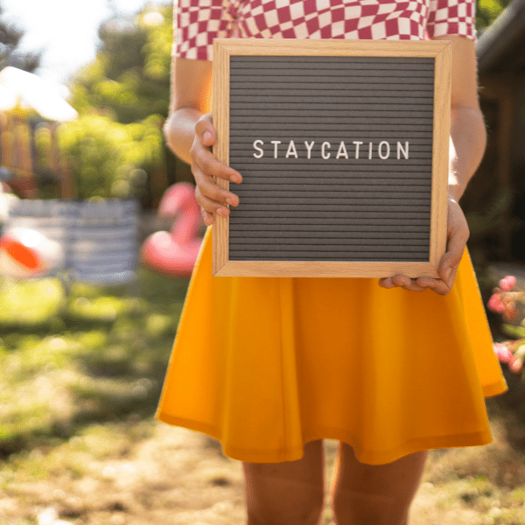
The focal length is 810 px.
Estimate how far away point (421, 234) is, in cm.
105.1
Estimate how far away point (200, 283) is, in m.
1.210
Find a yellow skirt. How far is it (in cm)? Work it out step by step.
Location: (329, 366)
Edge pixels: (171, 360), (500, 371)
Size in the image = sqrt((500 - 171)^2 + (371 - 360)^2) = 329 px
True size: about 46.8 cm
Distance = focal length * true size / size in the image = 810 * 46.8 / 329 = 115.2 cm
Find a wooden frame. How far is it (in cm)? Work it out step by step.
Location: (437, 152)
Edge pixels: (336, 40), (336, 276)
Size in the image = 276 - 40 = 236 px
True size: about 30.3 cm
Distance = focal length * true size / size in the image = 810 * 30.3 / 236 = 104.0 cm
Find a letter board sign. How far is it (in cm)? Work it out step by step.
Location: (332, 156)
Edge pixels: (330, 40), (333, 276)
Size in the image = sqrt((333 - 330)^2 + (276 - 40)^2) = 236 px
True size: about 30.4 cm
Distance = focal length * true size / size in the image = 810 * 30.4 / 236 = 104.3 cm
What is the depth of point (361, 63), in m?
1.034
